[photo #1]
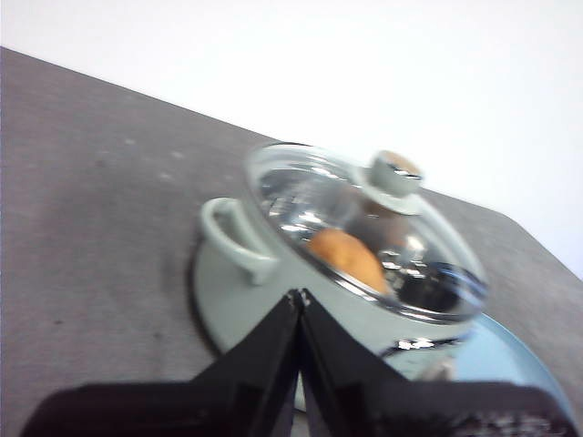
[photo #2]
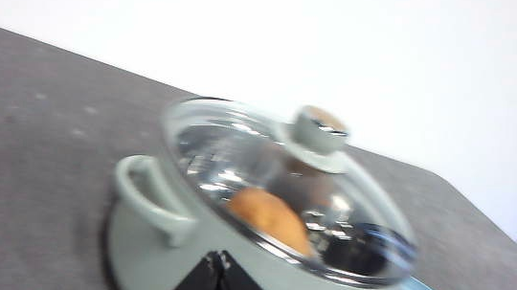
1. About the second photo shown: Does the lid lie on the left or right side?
right
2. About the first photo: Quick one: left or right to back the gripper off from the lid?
left
